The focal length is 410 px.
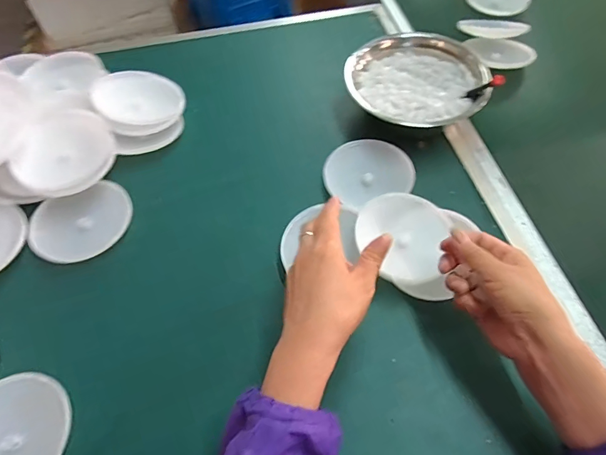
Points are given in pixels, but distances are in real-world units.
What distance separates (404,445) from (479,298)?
6.26 inches

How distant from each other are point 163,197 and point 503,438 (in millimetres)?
466

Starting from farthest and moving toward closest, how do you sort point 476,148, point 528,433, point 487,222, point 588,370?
point 476,148
point 487,222
point 528,433
point 588,370

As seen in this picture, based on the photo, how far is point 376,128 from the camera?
57.7 centimetres

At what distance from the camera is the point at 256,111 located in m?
0.616

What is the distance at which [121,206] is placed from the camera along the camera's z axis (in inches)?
20.54

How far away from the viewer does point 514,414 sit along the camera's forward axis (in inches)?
14.55

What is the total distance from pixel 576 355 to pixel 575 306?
0.171m

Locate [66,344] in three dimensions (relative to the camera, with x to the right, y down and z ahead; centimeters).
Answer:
(-24.8, 12.3, 45.0)

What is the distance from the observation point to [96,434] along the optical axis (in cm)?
42.8

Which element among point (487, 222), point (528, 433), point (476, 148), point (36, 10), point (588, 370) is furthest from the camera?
point (36, 10)

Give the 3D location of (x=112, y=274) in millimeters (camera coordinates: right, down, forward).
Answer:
(-223, 56, 499)

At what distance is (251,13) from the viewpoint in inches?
70.04

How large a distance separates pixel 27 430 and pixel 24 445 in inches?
0.47

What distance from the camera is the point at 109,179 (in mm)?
523

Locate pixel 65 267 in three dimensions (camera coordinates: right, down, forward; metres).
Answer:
(-0.273, 0.047, 0.492)

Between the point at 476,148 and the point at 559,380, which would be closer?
the point at 559,380

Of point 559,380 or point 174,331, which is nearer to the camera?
point 559,380

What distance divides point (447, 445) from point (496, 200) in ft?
0.971

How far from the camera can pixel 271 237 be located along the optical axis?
546 millimetres

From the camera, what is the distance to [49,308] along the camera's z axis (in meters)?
0.464

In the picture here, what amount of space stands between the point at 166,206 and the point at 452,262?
0.361 m

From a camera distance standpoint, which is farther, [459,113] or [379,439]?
[459,113]
